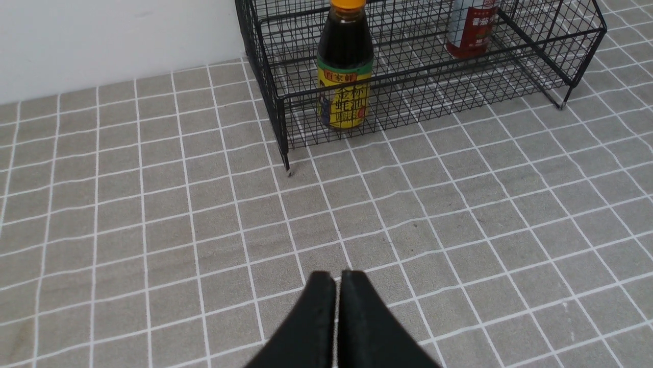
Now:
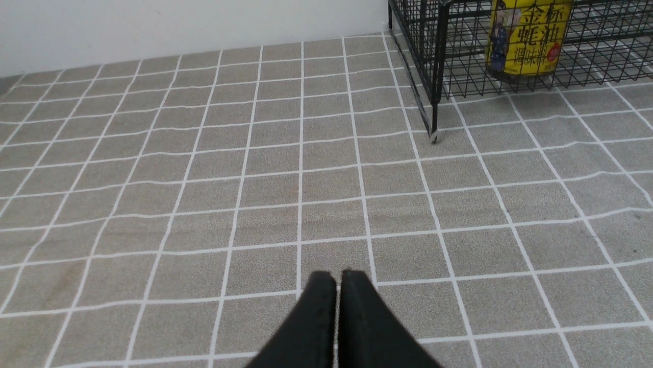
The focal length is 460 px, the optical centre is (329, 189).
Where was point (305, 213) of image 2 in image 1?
[199, 250]
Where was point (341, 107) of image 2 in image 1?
[215, 145]
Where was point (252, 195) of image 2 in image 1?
[155, 240]
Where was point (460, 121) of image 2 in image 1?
[307, 153]
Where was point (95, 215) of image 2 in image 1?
[27, 276]
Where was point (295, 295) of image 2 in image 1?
[201, 318]
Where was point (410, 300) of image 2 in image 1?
[279, 307]
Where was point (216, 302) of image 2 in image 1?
[145, 333]
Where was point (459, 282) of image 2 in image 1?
hidden
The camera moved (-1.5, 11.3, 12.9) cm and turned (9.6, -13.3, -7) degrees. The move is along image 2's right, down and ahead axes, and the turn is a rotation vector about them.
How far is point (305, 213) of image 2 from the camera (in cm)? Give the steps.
In image 1: (199, 250)
Lens distortion: small
Corrected for the turn = (199, 250) rotated by (-9.6, 13.3, 7) degrees = (296, 317)
Parallax in y = 317 − 213 = 104 px
Pixels from centre = 317 − 189 = 128 px
Depth = (focal length × move down − pixels from centre × move ahead) ÷ parallax = (460 × 11.3 − 128 × 12.9) ÷ 104 = (5198 − 1651.2) ÷ 104 = 3546.8 ÷ 104 = 34.1 cm
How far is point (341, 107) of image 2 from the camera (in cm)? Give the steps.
In image 1: (215, 145)
Lens distortion: small
Corrected for the turn = (215, 145) rotated by (-9.6, 13.3, 7) degrees = (326, 216)
Parallax in y = 216 − 107 = 109 px
Pixels from centre = 216 − 189 = 27 px
Depth = (focal length × move down − pixels from centre × move ahead) ÷ parallax = (460 × 11.3 − 27 × 12.9) ÷ 109 = (5198 − 348.3) ÷ 109 = 4849.7 ÷ 109 = 44.5 cm
